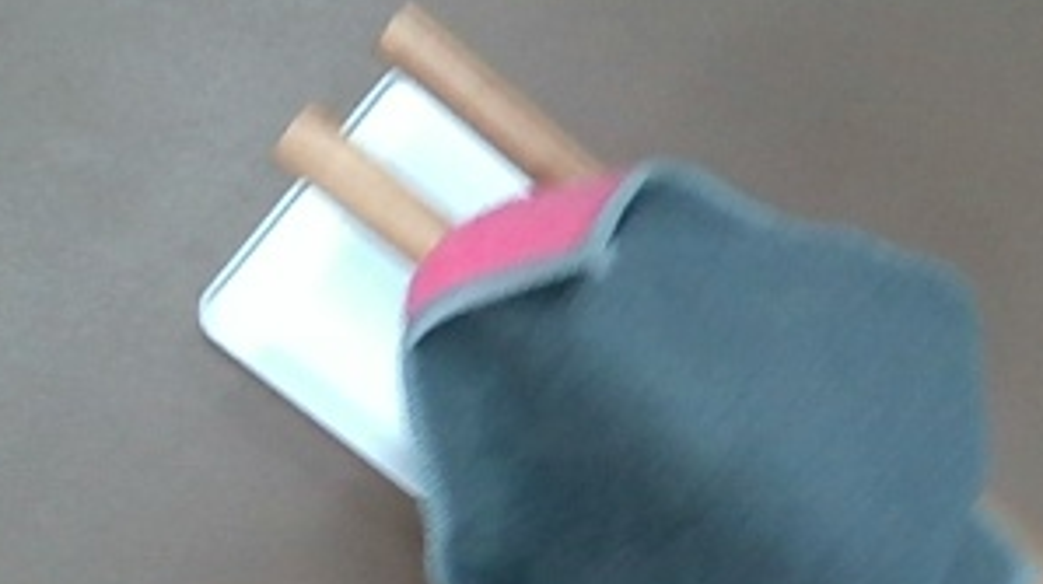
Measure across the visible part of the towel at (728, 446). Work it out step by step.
Actual size ~ 13.1 cm
Opposite edges: (425, 513), (983, 391)
Size in the image = sqrt((983 - 425)**2 + (513 - 391)**2) = 571 px
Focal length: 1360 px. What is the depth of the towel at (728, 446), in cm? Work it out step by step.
Distance from the camera = focal length * actual size / size in the image = 1360 * 13.1 / 571 = 31.2 cm
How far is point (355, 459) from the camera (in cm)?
41.6
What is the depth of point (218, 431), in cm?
40.5
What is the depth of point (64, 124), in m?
0.395
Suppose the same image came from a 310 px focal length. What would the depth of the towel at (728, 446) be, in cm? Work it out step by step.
Distance from the camera = focal length * actual size / size in the image = 310 * 13.1 / 571 = 7.1 cm
